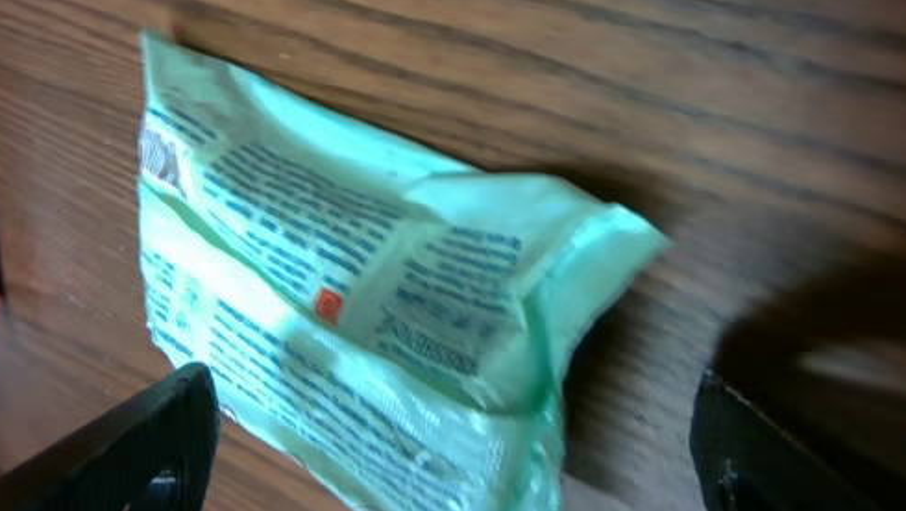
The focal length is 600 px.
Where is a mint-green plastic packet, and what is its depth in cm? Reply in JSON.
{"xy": [385, 282], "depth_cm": 10.2}
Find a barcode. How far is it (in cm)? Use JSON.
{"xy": [158, 150], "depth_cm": 13.2}
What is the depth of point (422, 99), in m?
0.12
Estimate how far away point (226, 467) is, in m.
0.20
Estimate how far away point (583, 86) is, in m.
0.10
